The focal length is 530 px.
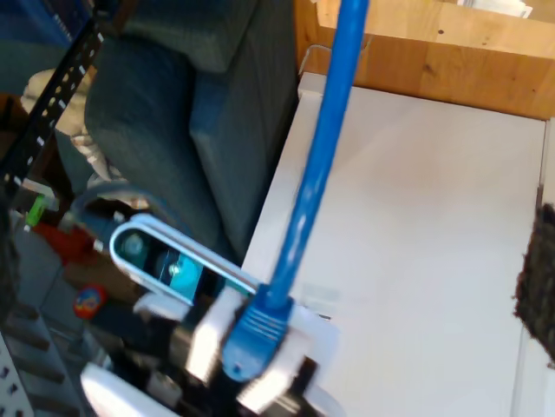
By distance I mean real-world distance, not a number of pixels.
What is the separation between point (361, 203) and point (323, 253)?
0.228 meters

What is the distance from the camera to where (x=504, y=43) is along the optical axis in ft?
2.397

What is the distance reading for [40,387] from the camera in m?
3.371

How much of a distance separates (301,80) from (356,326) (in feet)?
3.177

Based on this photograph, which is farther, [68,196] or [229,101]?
[68,196]

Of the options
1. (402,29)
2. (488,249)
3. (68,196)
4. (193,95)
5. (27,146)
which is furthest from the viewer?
(68,196)

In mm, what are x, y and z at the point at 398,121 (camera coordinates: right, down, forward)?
(435, -323, 2011)

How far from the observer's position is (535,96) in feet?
6.106

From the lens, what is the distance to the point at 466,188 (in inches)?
73.40

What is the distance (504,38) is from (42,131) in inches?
23.35

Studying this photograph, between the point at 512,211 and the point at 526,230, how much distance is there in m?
0.079

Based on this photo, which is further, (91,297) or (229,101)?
(91,297)

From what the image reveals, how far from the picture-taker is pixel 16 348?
3.311m

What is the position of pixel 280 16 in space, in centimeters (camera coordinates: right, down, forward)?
(-1.0, -57.0, 159.2)

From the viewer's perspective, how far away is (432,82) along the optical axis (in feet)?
6.427

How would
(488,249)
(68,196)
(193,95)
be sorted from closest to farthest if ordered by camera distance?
(193,95) → (488,249) → (68,196)

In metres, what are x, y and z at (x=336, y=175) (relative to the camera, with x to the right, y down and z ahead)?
(0.196, -0.116, 1.956)

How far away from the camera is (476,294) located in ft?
5.610

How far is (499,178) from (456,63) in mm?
427

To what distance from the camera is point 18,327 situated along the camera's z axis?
3364 mm

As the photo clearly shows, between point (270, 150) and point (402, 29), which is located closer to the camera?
point (402, 29)

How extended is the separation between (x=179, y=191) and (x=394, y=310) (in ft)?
2.696

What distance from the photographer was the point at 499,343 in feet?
5.381
